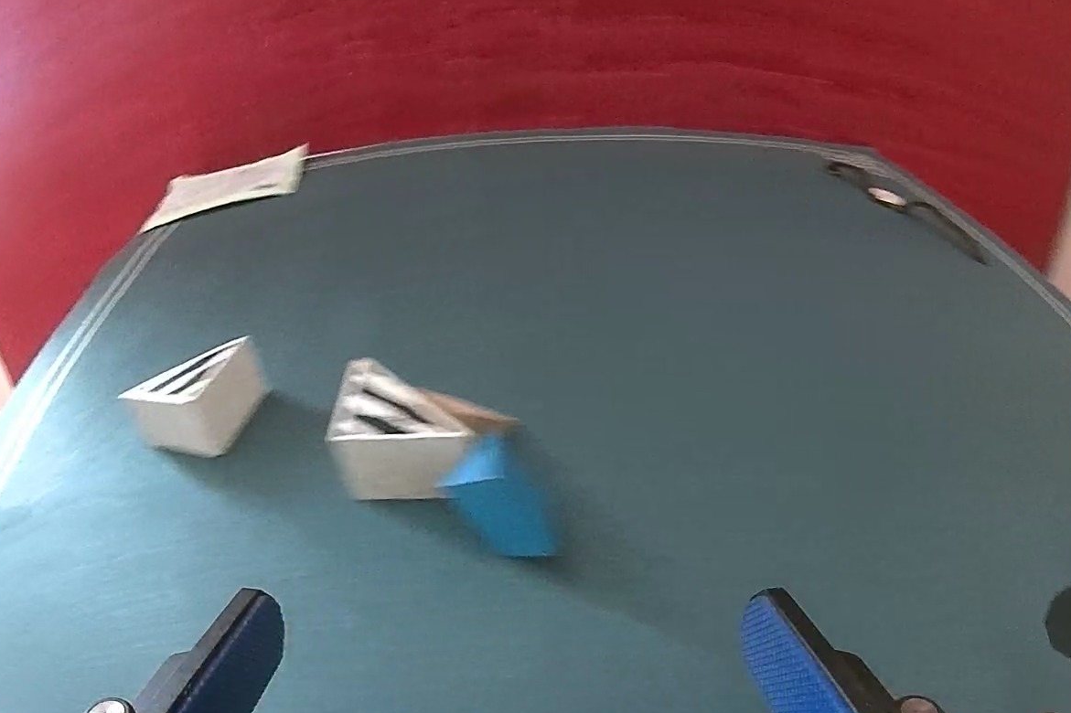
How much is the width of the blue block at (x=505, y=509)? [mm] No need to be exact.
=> 23 millimeters
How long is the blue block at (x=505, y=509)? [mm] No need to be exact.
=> 38 millimeters
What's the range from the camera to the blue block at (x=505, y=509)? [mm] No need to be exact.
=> 157 millimeters
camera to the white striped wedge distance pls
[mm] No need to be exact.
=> 170 millimeters
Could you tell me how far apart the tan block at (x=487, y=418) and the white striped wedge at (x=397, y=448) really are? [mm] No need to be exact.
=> 37 millimeters
